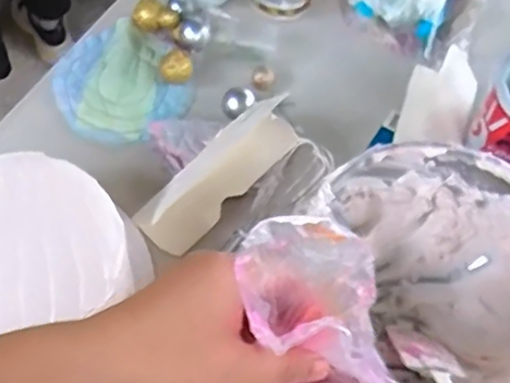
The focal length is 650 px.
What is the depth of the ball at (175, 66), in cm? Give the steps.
Edge pixels: (176, 47), (176, 84)
True size ≈ 4.1 cm
Size in the image = 84 - 47 = 37 px
Distance = focal length × true size / size in the image = 650 × 4.1 / 37 = 72.0 cm
